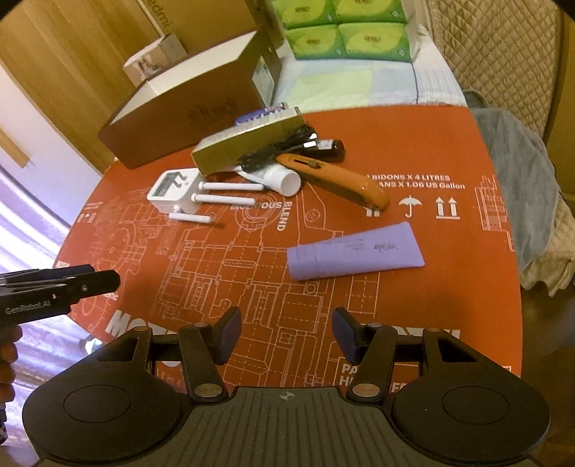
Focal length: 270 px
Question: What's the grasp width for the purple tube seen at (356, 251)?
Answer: 3.2 centimeters.

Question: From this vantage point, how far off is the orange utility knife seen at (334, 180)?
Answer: 24.2 centimeters.

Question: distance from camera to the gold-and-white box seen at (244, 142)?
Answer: 29.8 centimeters.

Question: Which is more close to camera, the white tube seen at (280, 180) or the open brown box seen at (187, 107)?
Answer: The white tube.

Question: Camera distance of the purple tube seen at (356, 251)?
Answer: 21.0 centimeters.

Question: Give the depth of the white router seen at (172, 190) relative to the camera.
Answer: 32.7 centimeters.

